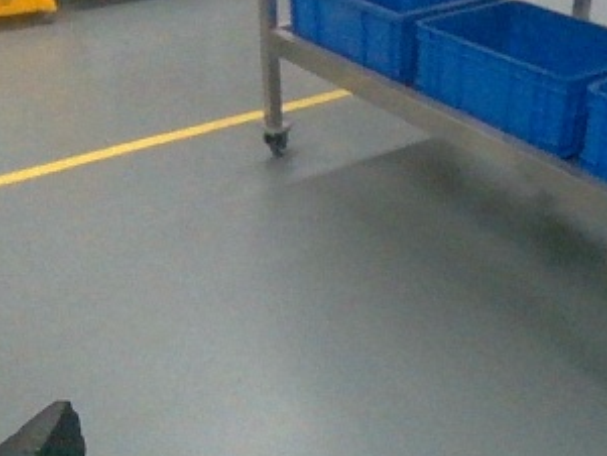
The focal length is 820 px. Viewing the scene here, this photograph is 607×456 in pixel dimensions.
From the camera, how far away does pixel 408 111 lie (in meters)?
1.802

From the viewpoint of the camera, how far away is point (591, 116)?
1426 mm

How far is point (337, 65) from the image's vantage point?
1994 millimetres

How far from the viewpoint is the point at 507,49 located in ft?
6.361

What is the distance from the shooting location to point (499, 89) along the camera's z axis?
5.242ft

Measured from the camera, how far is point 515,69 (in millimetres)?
1537

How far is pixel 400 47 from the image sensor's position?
1.808 meters
